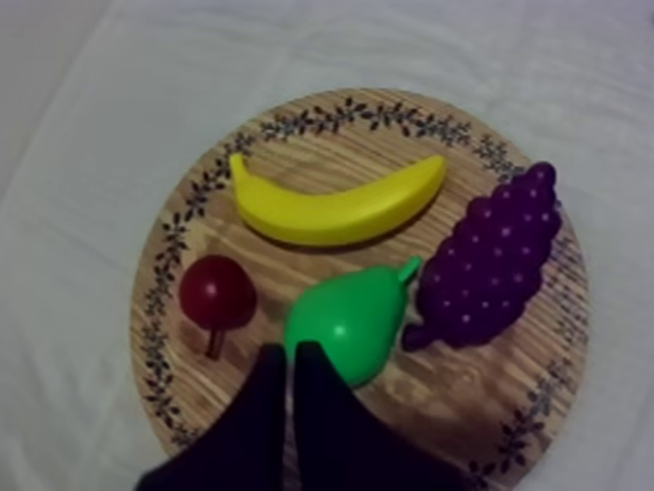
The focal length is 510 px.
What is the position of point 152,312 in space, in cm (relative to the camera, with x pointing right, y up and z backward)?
(-13.4, -5.2, -37.1)

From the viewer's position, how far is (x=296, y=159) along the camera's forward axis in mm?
381

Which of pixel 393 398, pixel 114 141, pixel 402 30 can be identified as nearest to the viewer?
pixel 393 398

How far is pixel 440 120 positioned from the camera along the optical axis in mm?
356

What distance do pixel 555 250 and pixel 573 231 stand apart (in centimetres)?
1.9

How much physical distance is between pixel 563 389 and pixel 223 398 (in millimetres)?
235

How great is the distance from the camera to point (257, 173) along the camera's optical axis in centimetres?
38.4

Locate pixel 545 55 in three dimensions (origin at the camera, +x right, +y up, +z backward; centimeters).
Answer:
(17.9, 15.3, -36.2)

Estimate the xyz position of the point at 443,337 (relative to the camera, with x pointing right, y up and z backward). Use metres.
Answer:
(0.071, -0.056, -0.299)

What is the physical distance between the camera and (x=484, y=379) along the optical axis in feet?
1.023

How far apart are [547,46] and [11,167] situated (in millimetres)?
532

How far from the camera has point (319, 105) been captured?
385 mm

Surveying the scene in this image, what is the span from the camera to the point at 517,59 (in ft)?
1.204

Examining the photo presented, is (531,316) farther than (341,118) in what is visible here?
No

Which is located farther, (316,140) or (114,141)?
(114,141)

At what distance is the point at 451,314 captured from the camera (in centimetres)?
28.8

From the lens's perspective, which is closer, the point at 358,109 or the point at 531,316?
the point at 531,316

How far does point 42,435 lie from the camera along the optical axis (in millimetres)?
383

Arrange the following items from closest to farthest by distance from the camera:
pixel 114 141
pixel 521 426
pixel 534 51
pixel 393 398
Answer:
1. pixel 521 426
2. pixel 393 398
3. pixel 534 51
4. pixel 114 141

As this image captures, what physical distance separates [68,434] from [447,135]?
15.61 inches

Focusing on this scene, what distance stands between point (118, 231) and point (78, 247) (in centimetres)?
4.6

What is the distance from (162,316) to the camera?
37.0cm

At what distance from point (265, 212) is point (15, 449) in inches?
13.30
